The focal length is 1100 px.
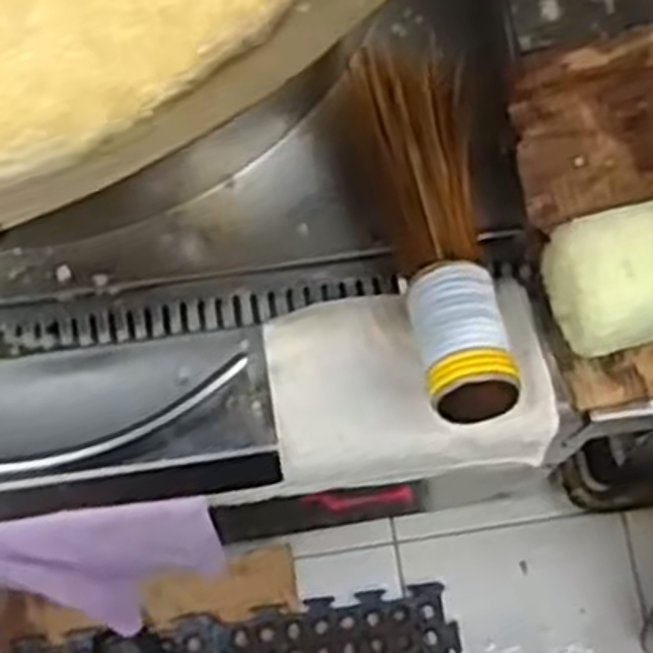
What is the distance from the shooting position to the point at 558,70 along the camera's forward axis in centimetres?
68.4

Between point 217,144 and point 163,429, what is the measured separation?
225 mm

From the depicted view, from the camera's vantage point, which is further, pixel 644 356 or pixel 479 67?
pixel 479 67

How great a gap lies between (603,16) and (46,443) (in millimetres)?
433

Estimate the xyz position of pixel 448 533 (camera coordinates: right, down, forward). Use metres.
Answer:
(0.155, 0.264, 1.377)

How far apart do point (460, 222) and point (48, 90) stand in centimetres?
23.6

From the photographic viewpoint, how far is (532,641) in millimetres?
1372

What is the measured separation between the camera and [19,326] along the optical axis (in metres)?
0.708

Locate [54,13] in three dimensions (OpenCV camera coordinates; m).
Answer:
(-0.132, -0.151, 0.561)

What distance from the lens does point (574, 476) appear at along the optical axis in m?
1.365

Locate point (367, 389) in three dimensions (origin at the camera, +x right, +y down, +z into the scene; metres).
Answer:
(0.024, 0.037, 0.634)

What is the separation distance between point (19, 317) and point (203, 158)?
0.523 ft

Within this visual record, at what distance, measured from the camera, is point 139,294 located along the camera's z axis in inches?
28.39

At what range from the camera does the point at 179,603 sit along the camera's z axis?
137.5cm

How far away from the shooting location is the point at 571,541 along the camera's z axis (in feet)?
4.493

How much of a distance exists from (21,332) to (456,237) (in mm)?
282

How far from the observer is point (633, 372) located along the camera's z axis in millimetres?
619

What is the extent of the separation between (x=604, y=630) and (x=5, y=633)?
2.458ft

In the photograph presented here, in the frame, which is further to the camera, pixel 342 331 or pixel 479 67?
pixel 479 67

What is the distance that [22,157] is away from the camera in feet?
1.741
